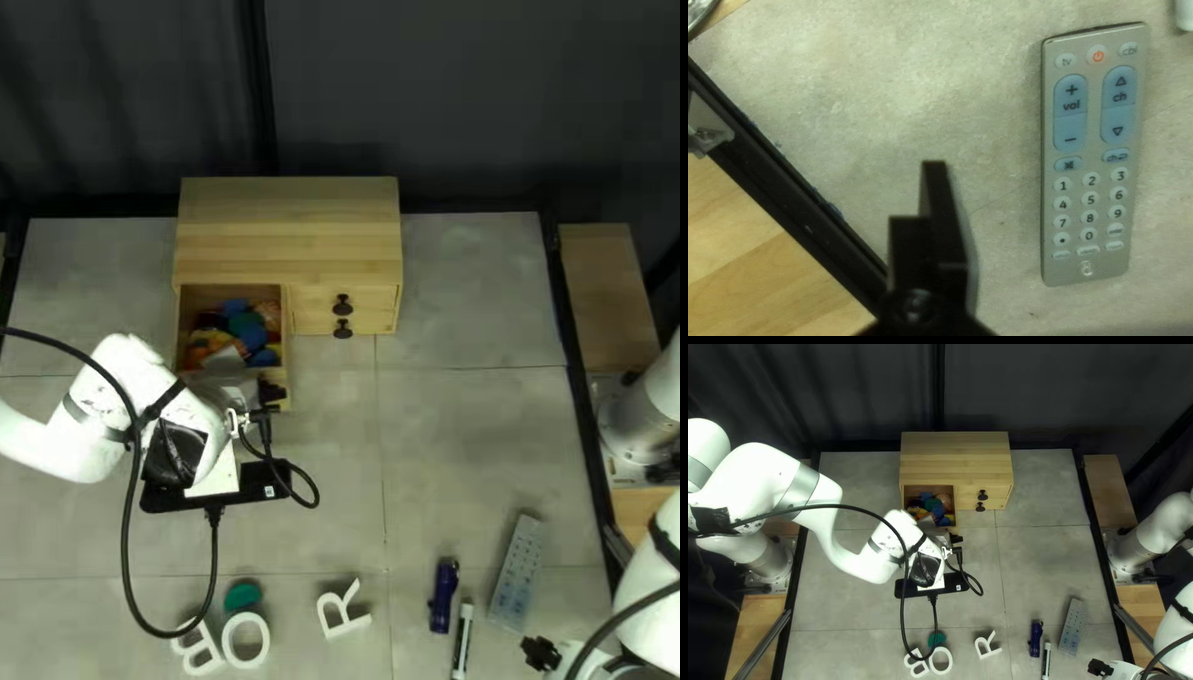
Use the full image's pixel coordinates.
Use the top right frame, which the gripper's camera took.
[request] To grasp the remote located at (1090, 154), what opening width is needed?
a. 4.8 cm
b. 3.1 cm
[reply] a
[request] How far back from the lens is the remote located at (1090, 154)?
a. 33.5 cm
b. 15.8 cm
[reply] a
